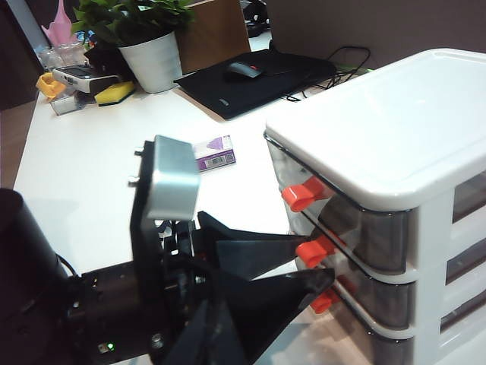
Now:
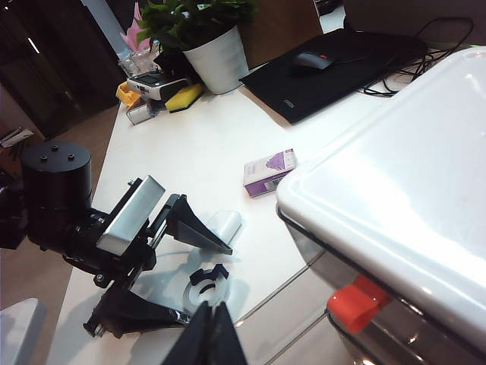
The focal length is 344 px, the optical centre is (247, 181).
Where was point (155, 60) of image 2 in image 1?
[86, 54]
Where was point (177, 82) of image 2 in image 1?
[108, 78]
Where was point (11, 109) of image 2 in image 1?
out of view
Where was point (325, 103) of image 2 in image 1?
[255, 104]
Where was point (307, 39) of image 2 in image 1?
[236, 55]
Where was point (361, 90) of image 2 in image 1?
[285, 97]
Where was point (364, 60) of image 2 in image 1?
[287, 74]
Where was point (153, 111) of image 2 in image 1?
[79, 103]
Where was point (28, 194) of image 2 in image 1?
moved
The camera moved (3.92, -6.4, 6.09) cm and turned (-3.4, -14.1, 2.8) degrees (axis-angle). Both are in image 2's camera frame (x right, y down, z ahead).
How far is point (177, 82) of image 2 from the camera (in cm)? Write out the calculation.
Same point in image 1: (108, 78)
Lens distortion: small
Corrected for the turn = (108, 78) rotated by (3.4, 14.1, -2.8) degrees = (193, 68)
Shift in x = 193 - 177 = 16 px
Pixels from centre = 193 - 247 = -54 px
Depth = (focal length * move right - pixels from centre * move ahead) / shift = (344 * 3.92 - (-54) * 6.09) / 16 = (1348.48 - (-328.86)) / 16 = 1677.34 / 16 = 104.8 cm
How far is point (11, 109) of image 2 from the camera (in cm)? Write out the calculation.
Same point in image 1: out of view, so can't triangulate
Depth by eye ~ 389.3 cm
